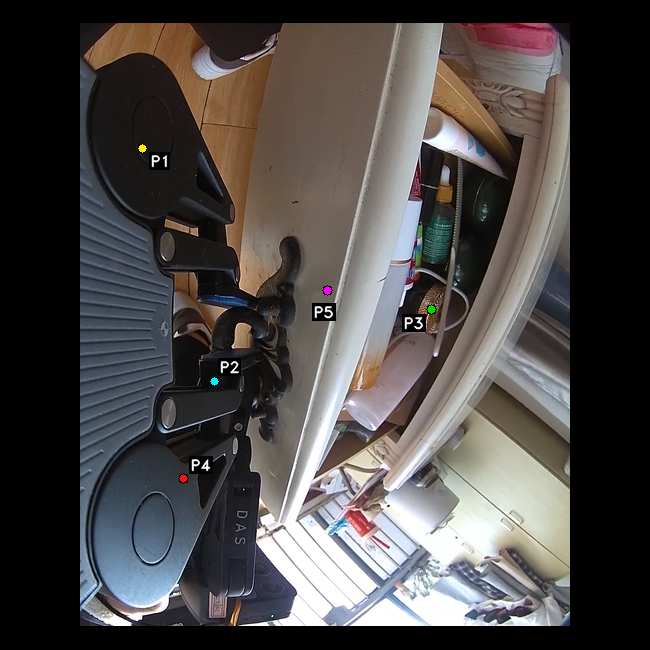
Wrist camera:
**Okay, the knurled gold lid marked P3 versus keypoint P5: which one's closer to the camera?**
keypoint P5

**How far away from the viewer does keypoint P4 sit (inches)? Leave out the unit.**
2.4

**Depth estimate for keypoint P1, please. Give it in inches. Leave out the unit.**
1.8

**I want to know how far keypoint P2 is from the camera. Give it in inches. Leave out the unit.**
3.9

